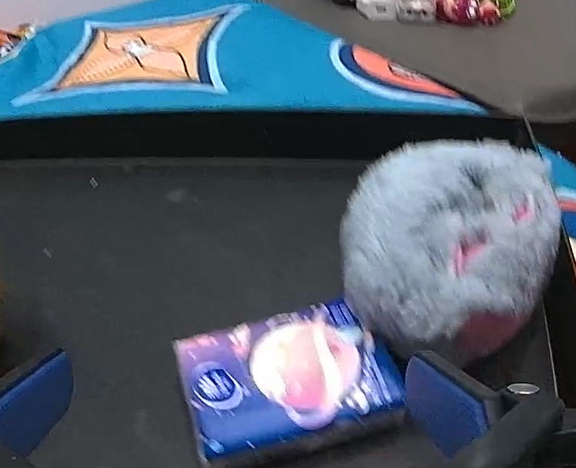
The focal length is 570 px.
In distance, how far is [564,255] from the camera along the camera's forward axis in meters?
0.212

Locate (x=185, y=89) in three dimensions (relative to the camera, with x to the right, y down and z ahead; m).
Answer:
(-0.078, -0.111, 0.428)

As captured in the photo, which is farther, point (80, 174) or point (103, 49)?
point (103, 49)

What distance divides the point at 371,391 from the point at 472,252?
56 millimetres

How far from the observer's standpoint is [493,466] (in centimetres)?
6.9

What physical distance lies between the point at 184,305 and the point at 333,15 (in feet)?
1.666

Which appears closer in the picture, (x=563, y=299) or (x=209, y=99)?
(x=563, y=299)

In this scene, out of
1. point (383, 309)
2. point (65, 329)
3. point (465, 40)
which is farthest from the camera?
point (465, 40)

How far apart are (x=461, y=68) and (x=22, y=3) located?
127.4cm

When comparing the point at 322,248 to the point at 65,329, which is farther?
the point at 322,248

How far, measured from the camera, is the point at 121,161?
33.5 centimetres

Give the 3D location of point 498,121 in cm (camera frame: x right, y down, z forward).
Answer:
(11.2, -5.8, 28.8)

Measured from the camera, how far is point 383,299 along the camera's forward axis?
184 mm

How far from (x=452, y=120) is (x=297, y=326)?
0.153 m

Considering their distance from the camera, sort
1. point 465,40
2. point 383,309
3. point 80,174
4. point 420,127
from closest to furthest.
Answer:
point 383,309 → point 420,127 → point 80,174 → point 465,40

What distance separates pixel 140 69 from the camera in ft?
1.531

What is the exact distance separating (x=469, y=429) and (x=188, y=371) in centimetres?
11.9

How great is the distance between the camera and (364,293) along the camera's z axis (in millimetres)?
189

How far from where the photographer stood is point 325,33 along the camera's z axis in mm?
479

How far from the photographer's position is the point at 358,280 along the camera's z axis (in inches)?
7.52

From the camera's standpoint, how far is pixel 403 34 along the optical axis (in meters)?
0.586

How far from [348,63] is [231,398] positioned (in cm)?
30.9

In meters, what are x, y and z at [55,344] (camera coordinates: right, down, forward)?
(-0.099, 0.048, 0.231)
